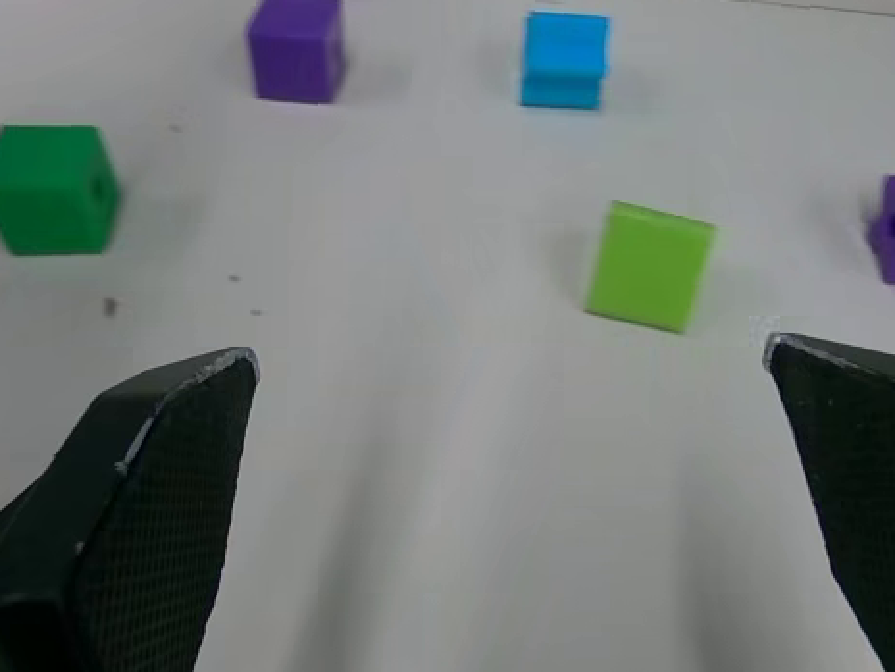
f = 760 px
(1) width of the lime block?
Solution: 2.8 cm
